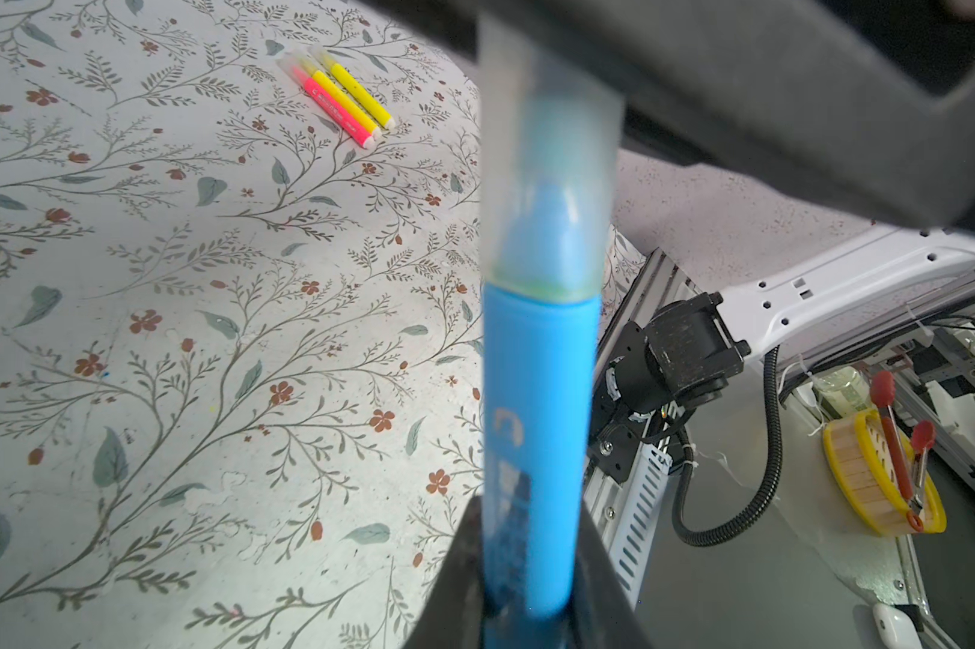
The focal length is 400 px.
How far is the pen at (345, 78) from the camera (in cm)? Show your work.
Real size ~ 15.0 cm
Opposite edges: (314, 46), (393, 128)
Size in pixels = sqrt((393 - 314)**2 + (128 - 46)**2) = 114 px
Distance from the camera = focal length * real size / size in pixels = 400 * 15.0 / 114 = 52.6 cm
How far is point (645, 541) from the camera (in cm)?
38.5
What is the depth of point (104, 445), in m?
0.232
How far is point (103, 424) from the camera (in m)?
0.237
